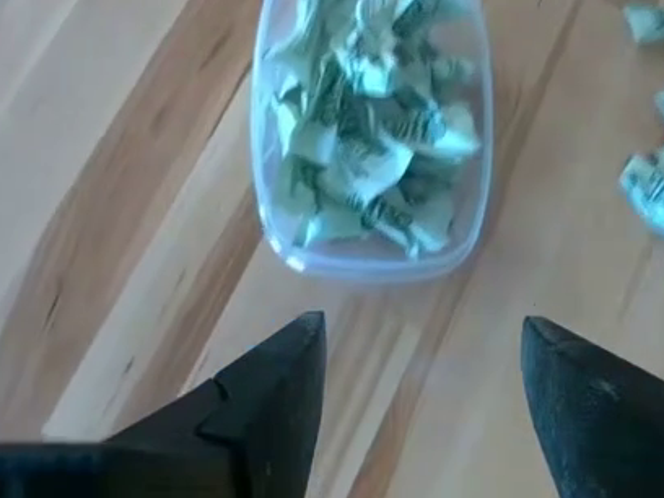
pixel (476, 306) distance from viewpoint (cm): 25
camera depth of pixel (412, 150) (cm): 21
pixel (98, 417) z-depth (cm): 24
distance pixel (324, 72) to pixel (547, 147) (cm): 13
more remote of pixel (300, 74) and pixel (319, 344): pixel (300, 74)
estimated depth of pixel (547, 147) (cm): 27
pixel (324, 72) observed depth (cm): 22
